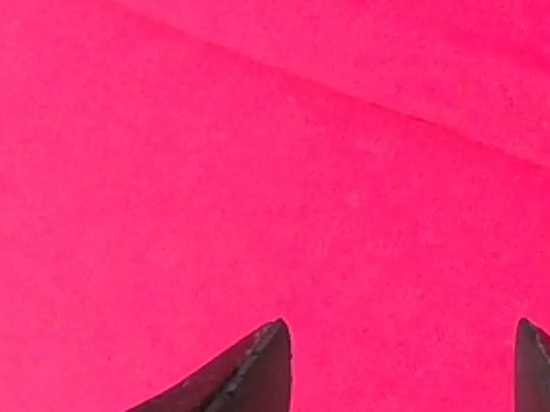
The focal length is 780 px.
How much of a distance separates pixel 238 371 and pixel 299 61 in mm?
121

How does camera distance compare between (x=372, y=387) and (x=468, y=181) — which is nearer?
(x=468, y=181)

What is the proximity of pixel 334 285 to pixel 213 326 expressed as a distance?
0.046 meters

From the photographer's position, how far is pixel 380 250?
0.220 m

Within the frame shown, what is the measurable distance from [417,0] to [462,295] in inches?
3.16

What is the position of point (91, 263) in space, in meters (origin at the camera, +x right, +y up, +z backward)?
(-0.060, -0.020, -0.274)

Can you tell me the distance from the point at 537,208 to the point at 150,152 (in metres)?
0.124

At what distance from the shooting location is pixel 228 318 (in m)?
0.249

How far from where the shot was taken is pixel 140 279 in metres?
0.264

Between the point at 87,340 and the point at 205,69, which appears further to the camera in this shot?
the point at 87,340

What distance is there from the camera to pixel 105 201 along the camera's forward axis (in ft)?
0.878

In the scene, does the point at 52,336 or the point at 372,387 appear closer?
the point at 372,387

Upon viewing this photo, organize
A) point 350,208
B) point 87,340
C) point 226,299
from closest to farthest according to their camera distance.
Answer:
point 350,208 → point 226,299 → point 87,340

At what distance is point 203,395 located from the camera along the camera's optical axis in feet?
0.356

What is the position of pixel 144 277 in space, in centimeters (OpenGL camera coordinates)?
(-4.1, -2.4, -26.4)

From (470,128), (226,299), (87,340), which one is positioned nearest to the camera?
(470,128)

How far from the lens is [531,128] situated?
0.188 metres

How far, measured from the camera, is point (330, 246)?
22.8 cm

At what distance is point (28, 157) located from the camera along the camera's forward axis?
11.07 inches

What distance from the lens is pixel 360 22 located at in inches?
8.25

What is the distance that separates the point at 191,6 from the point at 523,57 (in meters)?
0.099

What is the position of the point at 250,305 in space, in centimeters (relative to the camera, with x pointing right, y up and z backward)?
(-0.7, -3.1, -24.4)

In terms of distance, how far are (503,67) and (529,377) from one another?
0.320 feet
